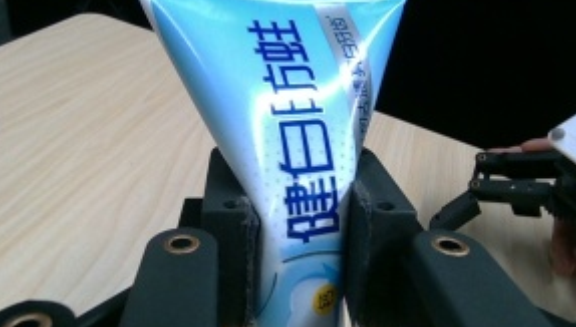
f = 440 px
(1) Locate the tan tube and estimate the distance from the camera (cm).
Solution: Not in frame
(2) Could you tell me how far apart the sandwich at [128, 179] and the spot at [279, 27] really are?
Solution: Sandwich not found
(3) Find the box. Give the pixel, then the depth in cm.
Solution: Not in view
